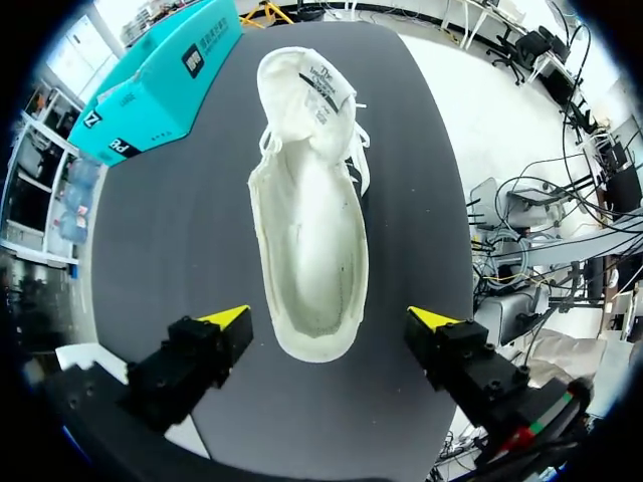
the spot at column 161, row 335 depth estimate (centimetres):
21
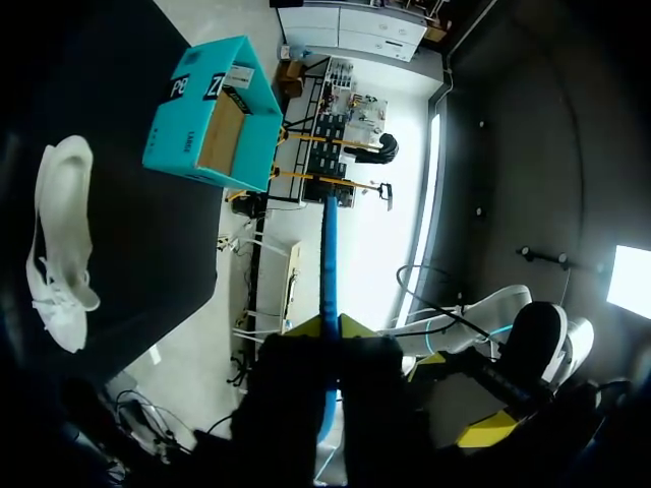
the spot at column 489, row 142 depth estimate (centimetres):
240
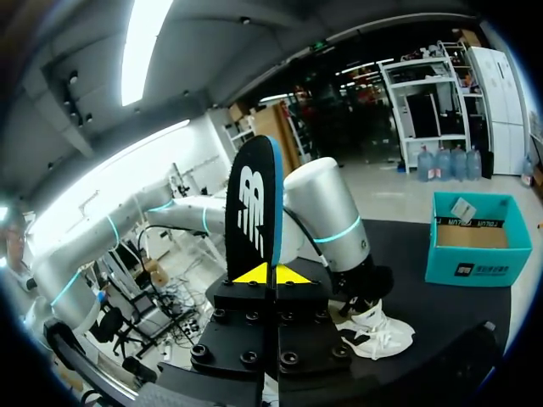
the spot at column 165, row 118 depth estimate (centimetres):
388
